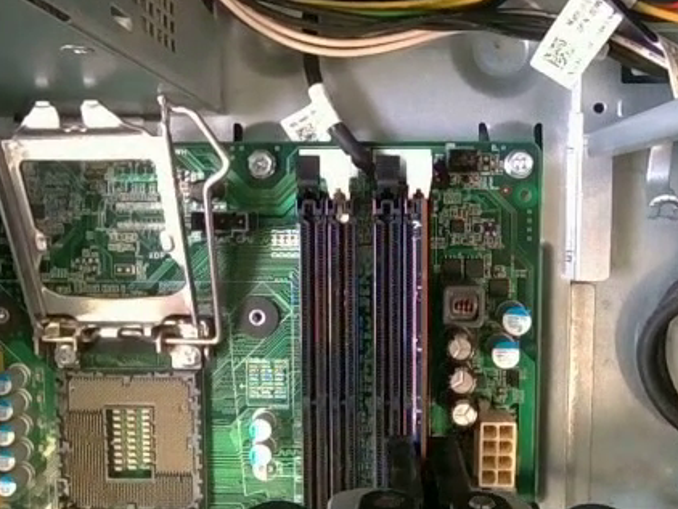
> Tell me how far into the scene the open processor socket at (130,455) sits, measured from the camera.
0.187 m
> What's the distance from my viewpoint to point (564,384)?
0.189 m
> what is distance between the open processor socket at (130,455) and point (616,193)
0.163 m
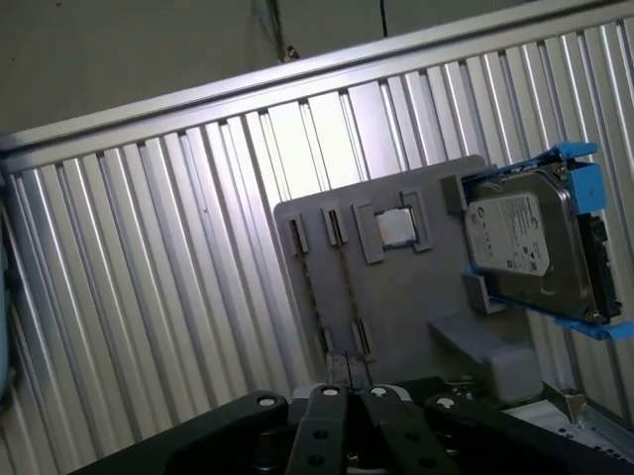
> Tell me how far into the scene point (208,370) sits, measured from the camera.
0.376 m
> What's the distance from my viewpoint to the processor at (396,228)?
0.362 m
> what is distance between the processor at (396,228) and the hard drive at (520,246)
0.110 m
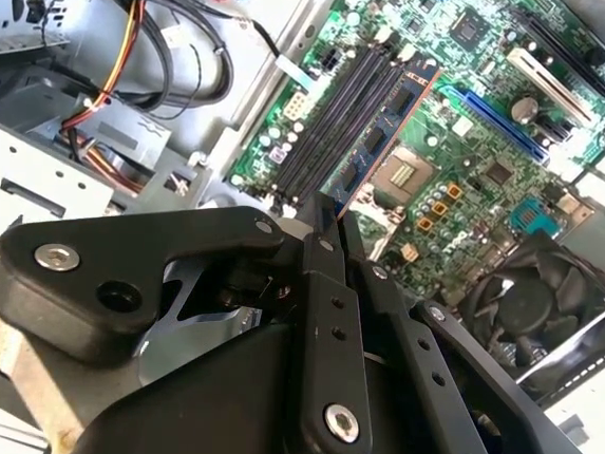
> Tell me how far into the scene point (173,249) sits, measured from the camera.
0.086 m
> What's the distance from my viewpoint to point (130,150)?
0.289 m
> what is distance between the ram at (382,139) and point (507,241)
0.265 m
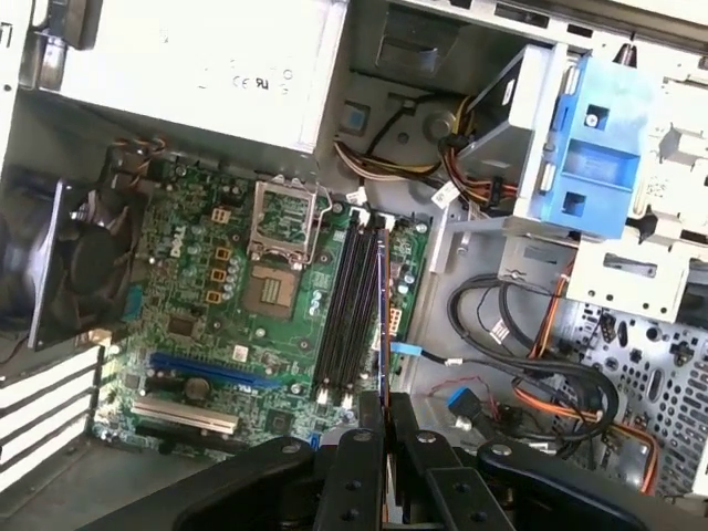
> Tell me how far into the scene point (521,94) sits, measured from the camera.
0.217 m
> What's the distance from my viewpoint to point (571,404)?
0.301 m
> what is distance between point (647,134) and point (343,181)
0.220 m
